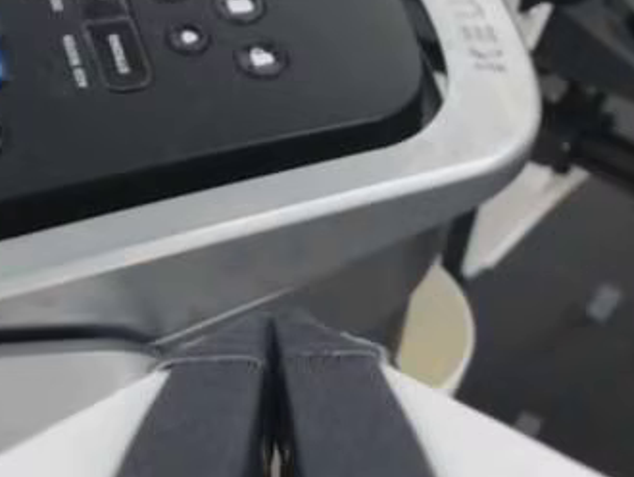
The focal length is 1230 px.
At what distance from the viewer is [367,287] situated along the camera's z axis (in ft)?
0.904

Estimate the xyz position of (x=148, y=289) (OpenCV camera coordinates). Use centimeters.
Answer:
(-3.3, 1.0, 23.8)

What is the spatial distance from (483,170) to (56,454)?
187 mm

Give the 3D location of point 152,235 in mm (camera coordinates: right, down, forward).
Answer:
(-31, -1, 231)

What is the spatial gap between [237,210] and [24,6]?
6.5cm

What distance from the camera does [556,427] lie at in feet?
1.781

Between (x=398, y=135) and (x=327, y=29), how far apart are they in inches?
1.13

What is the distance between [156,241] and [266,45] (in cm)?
5.2

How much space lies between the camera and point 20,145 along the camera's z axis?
234mm

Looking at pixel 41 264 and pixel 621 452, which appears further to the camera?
pixel 621 452

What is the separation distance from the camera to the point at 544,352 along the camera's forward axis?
565mm

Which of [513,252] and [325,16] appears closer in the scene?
[325,16]

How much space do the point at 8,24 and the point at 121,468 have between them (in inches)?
7.56

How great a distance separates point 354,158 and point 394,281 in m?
0.044

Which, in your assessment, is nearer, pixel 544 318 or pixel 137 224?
pixel 137 224

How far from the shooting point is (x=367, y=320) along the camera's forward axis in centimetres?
29.1

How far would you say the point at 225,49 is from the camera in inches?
10.06

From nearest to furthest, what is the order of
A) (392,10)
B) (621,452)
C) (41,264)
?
(41,264) → (392,10) → (621,452)

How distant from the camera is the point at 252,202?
238 mm

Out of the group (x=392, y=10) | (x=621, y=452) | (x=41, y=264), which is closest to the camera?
(x=41, y=264)

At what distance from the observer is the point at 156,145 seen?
0.238 metres

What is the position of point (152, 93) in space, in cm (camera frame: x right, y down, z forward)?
(-3.3, -2.9, 24.5)

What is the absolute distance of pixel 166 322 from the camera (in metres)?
0.250
